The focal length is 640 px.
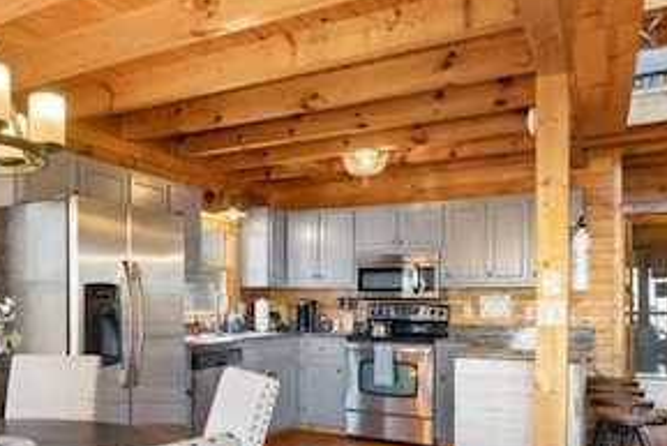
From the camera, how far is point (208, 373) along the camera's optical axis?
179 inches

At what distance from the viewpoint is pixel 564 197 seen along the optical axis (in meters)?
3.40

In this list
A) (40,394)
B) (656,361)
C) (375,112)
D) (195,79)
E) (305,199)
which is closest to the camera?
(40,394)

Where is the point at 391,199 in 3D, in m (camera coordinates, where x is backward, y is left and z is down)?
(-6.56, -0.51, -0.19)

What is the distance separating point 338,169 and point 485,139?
1579 mm

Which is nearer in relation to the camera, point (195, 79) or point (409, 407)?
point (195, 79)

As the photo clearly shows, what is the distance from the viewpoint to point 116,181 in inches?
159

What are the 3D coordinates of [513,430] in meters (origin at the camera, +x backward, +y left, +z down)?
(-3.67, -0.98, 1.18)

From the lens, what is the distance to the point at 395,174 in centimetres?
654

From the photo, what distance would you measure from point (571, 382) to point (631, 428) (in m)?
0.52

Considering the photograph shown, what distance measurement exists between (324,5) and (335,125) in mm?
2135

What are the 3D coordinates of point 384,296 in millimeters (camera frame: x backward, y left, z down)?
(-6149, -438, 723)

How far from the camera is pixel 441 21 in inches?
122

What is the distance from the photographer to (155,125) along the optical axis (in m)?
4.51

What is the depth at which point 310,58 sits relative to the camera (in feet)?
11.1

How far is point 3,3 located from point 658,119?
424cm

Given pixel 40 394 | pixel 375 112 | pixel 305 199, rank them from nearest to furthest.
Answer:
pixel 40 394
pixel 375 112
pixel 305 199

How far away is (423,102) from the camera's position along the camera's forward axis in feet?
14.8

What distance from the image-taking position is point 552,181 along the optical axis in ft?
11.2

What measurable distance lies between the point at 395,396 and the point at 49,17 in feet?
12.8

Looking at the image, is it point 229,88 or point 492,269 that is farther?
point 492,269

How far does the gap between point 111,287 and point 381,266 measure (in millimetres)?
3198

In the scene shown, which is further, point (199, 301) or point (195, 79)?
point (199, 301)
